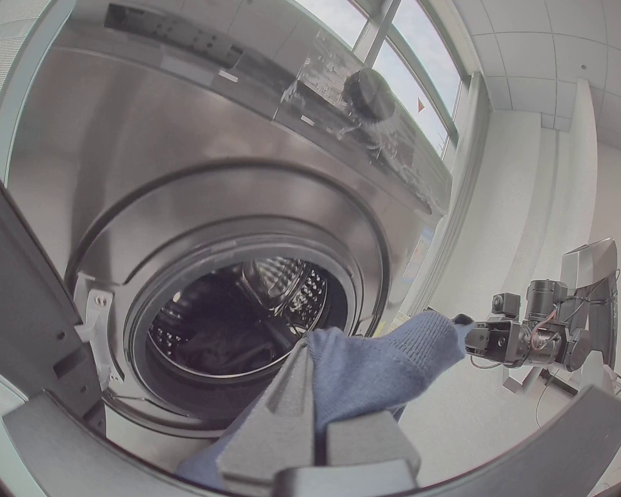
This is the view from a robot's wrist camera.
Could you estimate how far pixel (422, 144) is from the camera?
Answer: 0.250 m
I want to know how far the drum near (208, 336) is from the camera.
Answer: 0.372 m
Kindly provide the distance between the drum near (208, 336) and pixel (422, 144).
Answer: 0.527 m
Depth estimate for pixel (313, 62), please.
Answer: 0.128 m
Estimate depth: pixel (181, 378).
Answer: 0.250 m
